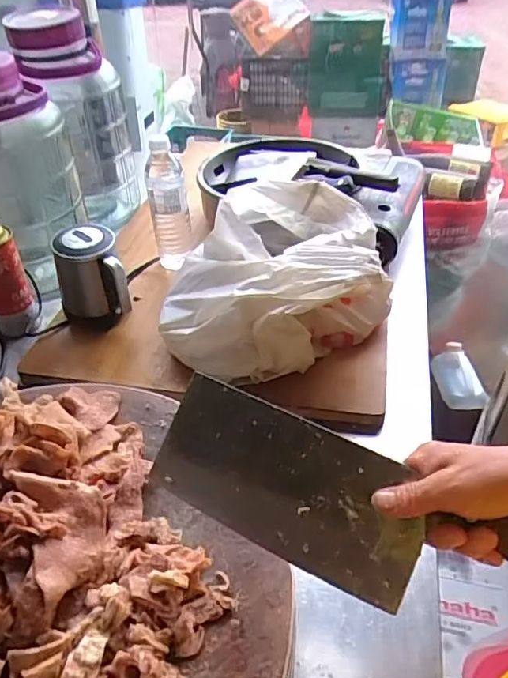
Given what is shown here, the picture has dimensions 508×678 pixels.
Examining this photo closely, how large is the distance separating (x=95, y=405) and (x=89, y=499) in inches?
5.56

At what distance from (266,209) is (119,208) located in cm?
38.9

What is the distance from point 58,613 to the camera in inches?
16.00

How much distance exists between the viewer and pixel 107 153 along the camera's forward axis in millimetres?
1016

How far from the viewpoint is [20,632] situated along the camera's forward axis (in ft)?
1.259

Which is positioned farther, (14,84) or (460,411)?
(460,411)

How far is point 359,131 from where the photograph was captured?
6.207 ft

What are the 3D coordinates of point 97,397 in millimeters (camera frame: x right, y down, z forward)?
(-172, 64, 588)

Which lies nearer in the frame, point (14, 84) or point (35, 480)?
point (35, 480)

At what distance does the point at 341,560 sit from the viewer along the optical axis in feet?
1.284

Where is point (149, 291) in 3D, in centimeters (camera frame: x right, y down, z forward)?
(-16.7, -7.5, 85.8)

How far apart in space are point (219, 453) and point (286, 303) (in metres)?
0.261

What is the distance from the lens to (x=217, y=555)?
46.1cm

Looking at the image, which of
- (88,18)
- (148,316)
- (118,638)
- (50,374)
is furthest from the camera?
(88,18)

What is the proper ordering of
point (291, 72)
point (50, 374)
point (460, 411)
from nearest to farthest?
point (50, 374) < point (460, 411) < point (291, 72)

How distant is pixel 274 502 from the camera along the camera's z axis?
410 millimetres

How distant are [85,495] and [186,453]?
0.095 meters

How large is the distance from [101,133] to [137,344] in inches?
17.92

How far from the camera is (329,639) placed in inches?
18.97

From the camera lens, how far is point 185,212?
32.95 inches

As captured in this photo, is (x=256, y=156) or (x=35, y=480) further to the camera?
(x=256, y=156)

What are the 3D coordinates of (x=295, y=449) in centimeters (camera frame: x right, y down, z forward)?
(3.2, 8.5, 41.1)

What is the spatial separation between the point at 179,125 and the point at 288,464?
1.865 metres
